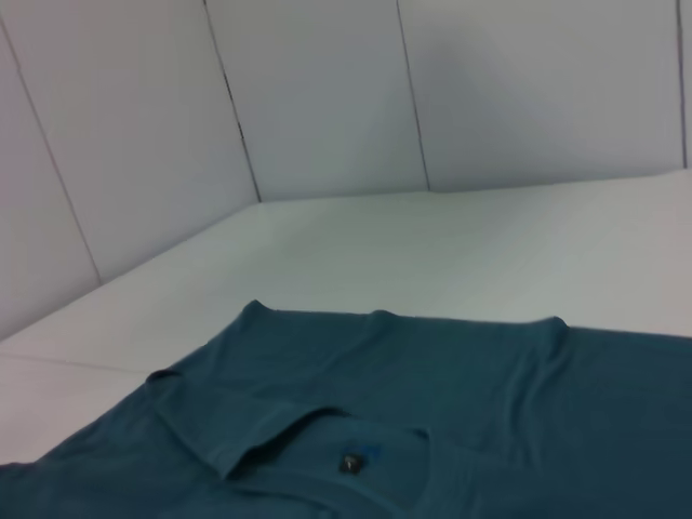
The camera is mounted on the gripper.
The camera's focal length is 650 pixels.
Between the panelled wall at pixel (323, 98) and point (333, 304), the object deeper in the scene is the panelled wall at pixel (323, 98).
